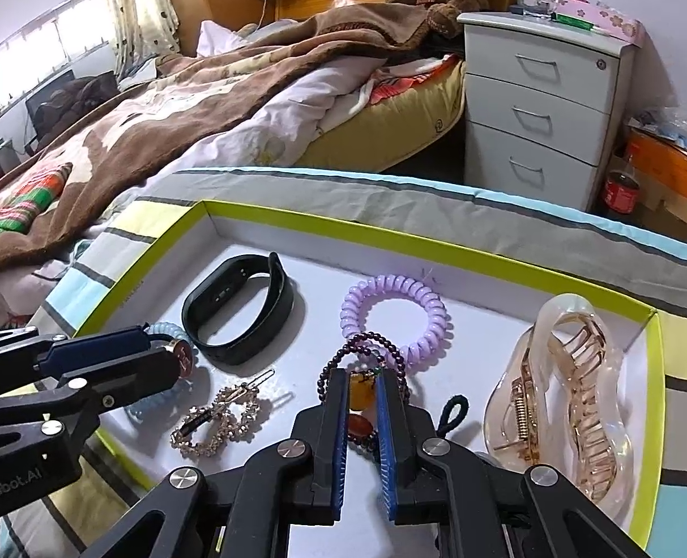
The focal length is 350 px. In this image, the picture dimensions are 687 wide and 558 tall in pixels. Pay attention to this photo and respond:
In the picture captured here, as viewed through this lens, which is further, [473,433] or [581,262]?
[581,262]

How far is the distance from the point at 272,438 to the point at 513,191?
94.8 cm

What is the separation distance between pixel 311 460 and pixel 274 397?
0.275 ft

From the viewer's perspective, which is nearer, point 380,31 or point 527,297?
point 527,297

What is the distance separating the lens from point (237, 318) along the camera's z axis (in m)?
0.187

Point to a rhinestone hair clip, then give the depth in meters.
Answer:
(221, 419), 0.145 meters

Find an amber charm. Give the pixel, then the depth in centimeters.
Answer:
(362, 393), 13.2 centimeters

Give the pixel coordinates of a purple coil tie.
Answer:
[395, 317]

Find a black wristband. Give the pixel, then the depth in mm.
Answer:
(240, 309), 191 mm

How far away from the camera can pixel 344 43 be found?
0.666m

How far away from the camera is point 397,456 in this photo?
2.80 inches

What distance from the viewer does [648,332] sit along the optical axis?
0.112 metres

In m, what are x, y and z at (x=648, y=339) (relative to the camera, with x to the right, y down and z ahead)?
(0.137, 0.026, 0.111)

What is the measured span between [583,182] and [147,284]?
2.937ft

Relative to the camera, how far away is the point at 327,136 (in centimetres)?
66.7

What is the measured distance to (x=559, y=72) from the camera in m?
0.559

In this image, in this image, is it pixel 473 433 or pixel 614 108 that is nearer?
pixel 473 433

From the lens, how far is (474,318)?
0.163 m

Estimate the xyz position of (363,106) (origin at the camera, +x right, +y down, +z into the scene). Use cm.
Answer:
(4.0, -37.8, 69.9)

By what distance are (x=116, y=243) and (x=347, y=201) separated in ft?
0.726

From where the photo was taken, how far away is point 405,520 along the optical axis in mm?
62
